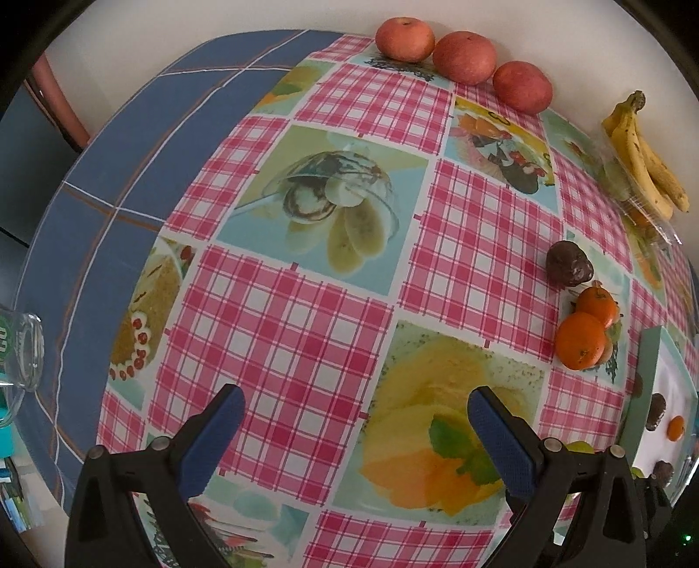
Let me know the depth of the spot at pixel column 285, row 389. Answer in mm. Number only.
137
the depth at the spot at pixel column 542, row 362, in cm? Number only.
15.0
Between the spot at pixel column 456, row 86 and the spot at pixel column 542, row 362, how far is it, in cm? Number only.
30.0
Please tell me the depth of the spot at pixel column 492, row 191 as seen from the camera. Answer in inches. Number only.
6.9
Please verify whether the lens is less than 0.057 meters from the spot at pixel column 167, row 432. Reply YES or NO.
NO
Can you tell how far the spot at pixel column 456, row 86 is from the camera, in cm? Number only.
21.4
